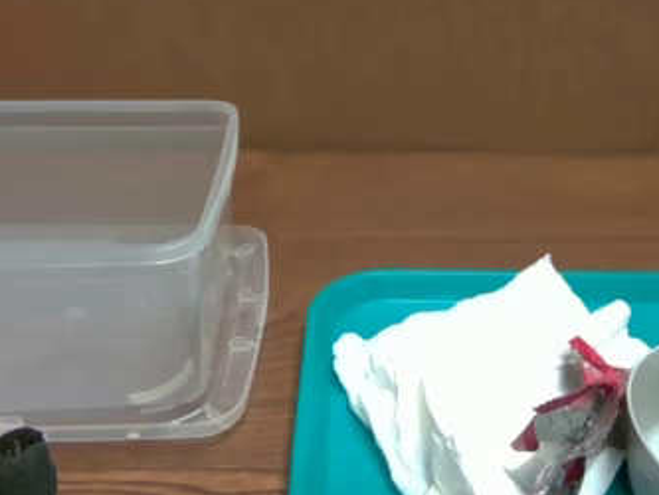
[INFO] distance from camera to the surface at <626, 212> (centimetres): 50
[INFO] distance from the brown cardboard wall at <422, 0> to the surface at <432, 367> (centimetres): 35
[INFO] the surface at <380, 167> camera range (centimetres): 58
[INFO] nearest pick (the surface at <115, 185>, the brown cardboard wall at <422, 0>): surface at <115, 185>
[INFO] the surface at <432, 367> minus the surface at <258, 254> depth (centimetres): -12
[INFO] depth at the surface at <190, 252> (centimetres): 27
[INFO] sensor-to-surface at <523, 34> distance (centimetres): 55
